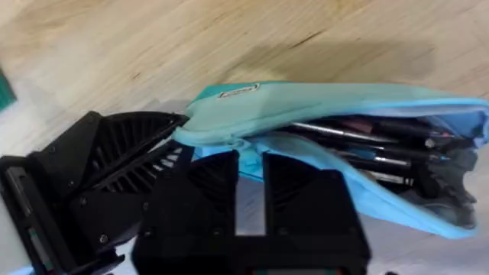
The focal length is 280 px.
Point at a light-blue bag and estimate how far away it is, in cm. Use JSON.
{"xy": [237, 111], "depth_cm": 20.0}
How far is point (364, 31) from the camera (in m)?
0.248
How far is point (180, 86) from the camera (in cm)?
28.2
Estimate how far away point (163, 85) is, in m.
0.285
